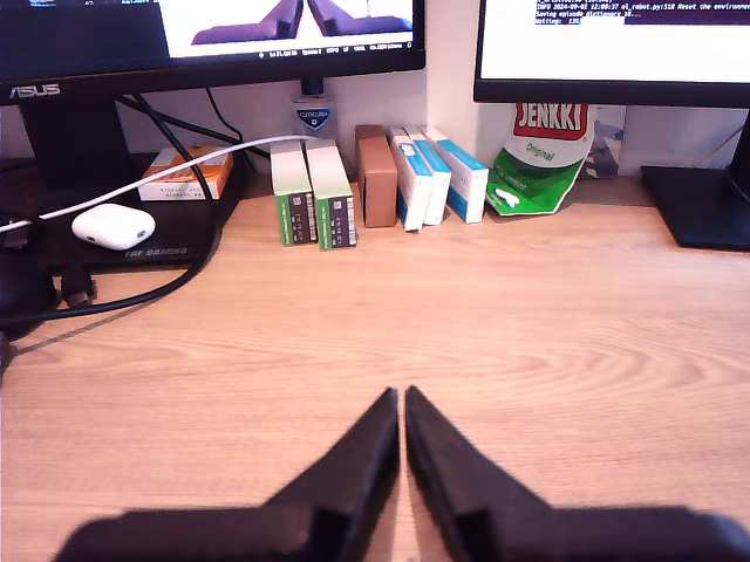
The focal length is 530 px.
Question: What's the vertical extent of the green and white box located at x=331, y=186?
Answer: I'd say 5.2 cm.

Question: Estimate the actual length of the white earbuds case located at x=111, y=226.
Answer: Approximately 5.9 cm.

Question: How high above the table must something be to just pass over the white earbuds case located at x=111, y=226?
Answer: It reaches 3.9 cm.

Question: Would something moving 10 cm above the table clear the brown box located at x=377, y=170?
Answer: Yes

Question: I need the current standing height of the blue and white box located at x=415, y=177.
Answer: Its top is 5.2 cm up.

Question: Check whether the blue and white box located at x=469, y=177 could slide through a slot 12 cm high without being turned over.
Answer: Yes

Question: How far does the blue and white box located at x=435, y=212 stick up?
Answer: I'd say 5.2 cm.

